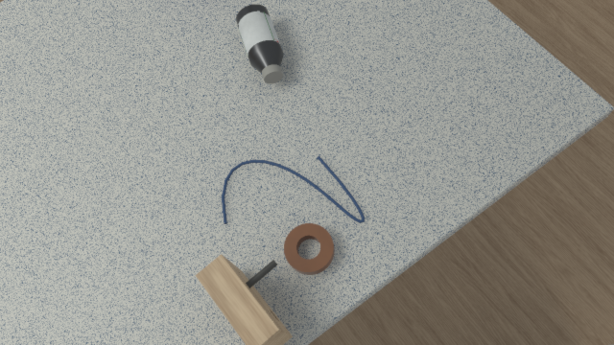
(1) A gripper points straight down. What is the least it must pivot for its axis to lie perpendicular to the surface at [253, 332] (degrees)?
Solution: about 0 deg
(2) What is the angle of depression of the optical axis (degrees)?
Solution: about 67 deg
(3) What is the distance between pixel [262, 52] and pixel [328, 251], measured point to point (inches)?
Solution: about 12.3 inches
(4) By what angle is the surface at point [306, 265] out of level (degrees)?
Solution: about 1 deg
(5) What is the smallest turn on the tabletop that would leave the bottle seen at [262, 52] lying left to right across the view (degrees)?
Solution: about 72 deg
